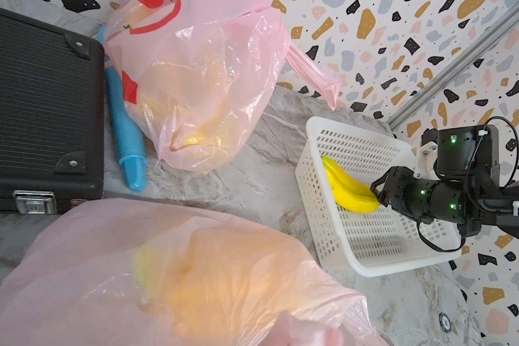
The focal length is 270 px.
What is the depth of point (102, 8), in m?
0.426
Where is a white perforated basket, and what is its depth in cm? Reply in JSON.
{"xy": [374, 243], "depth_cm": 57.8}
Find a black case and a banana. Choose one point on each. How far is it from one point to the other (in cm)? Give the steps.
Black case: at (8, 77), depth ≈ 26.6 cm
Banana: at (352, 194), depth ≈ 54.0 cm
Offset across the image ≈ 40.1 cm
Depth offset = 54.0 - 26.6 = 27.4 cm
Total distance = √(offset across the image² + depth offset²) = √(40.1² + 27.4²) = 48.6 cm
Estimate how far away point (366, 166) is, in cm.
62.1
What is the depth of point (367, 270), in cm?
38.0
